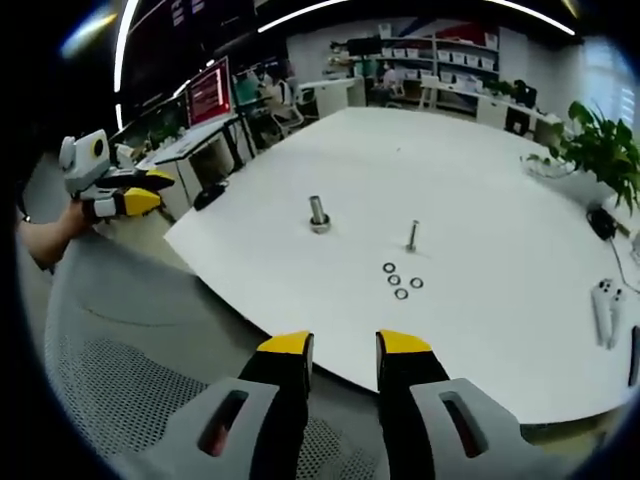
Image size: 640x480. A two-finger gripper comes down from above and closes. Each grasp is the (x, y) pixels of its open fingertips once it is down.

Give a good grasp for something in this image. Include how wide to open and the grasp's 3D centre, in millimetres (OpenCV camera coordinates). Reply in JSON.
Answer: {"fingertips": [[305, 219], [330, 206]], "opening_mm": 51, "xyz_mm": [-32, -46, 365]}

